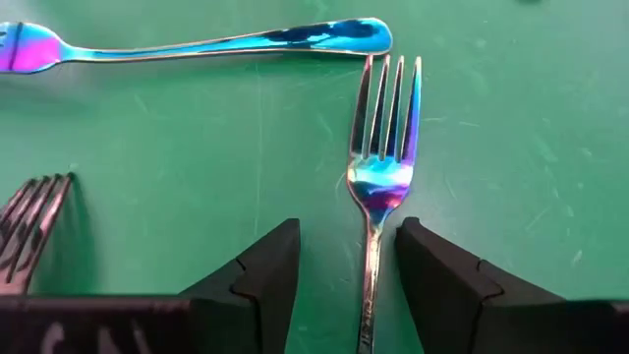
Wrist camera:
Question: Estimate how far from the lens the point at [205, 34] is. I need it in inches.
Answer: 5.8 in

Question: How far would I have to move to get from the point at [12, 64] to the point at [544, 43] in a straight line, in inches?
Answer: 8.6 in

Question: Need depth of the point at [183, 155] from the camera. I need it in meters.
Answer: 0.125 m

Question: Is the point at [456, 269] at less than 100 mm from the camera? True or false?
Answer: true

